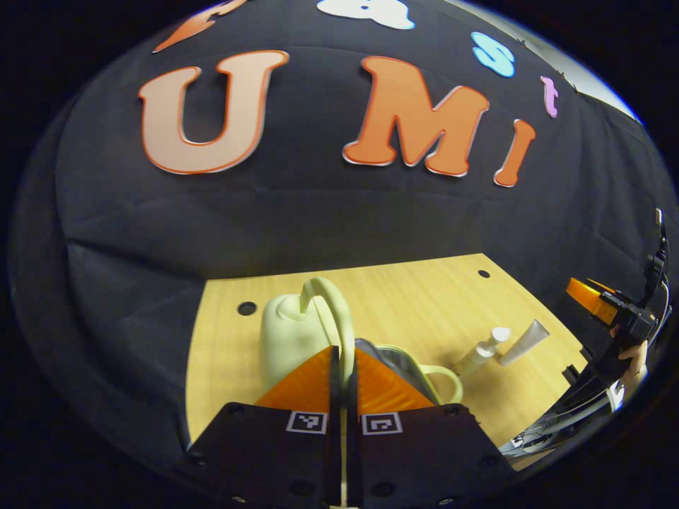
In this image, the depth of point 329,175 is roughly 0.48 m.
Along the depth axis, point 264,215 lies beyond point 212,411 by 0.24 m.
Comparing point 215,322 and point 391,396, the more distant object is point 215,322.
